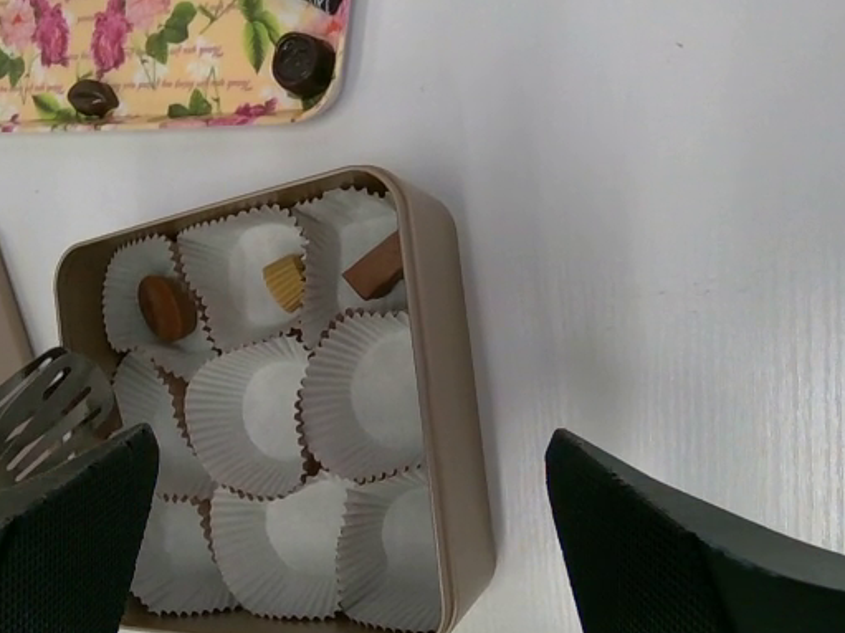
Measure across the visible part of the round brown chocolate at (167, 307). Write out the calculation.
Real size ≈ 3.6 cm
Endpoints: (148, 276), (184, 335)
Size in the image = √((184 − 148)² + (335 − 276)²) = 69 px
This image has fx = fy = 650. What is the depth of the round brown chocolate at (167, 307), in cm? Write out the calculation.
Depth = focal length × real size / size in the image = 650 × 3.6 / 69 = 33.9 cm
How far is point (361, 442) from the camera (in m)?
0.295
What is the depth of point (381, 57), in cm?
29.2
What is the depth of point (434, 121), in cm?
28.3
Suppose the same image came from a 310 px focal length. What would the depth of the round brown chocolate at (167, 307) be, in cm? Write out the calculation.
Depth = focal length × real size / size in the image = 310 × 3.6 / 69 = 16.2 cm
